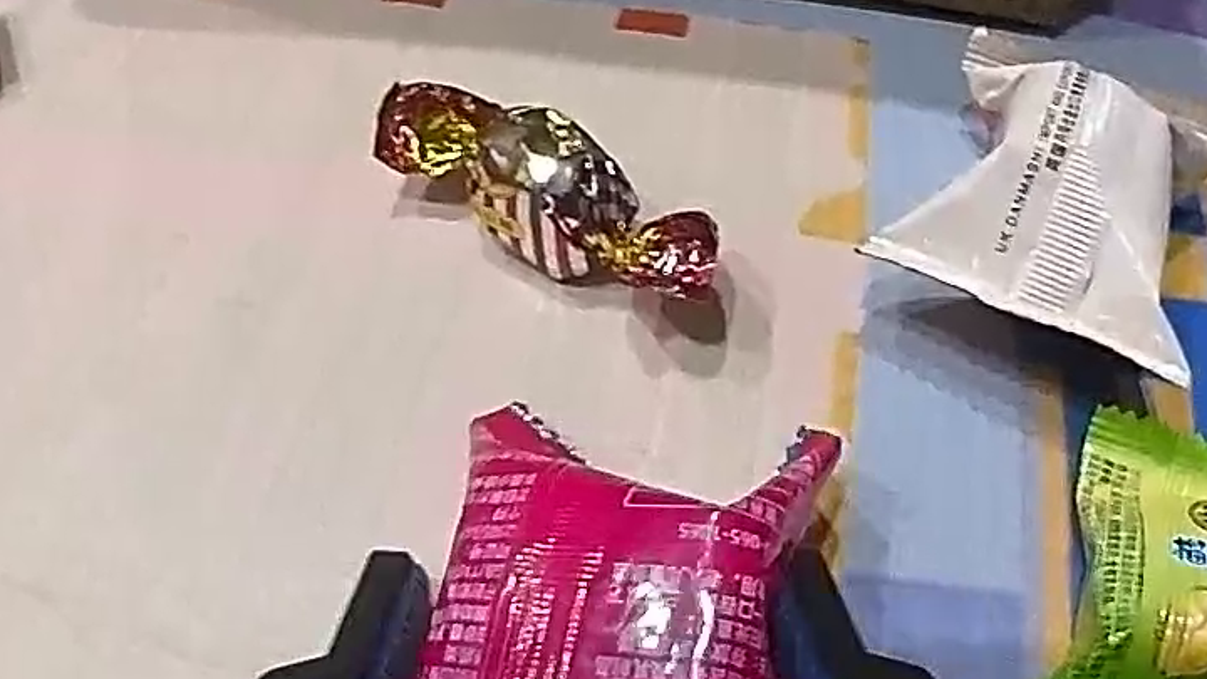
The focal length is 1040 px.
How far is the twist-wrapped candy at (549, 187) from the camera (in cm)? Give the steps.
Actual span ≈ 2.1 cm
Edge pixels: (508, 247), (587, 132)
Span in pixels = √((587 − 508)² + (247 − 132)²) = 140 px
Depth = focal length × actual span ÷ span in pixels = 1040 × 2.1 ÷ 140 = 15.6 cm
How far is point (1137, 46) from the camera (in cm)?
19.8
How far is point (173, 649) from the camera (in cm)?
12.4
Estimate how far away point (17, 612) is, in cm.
12.6
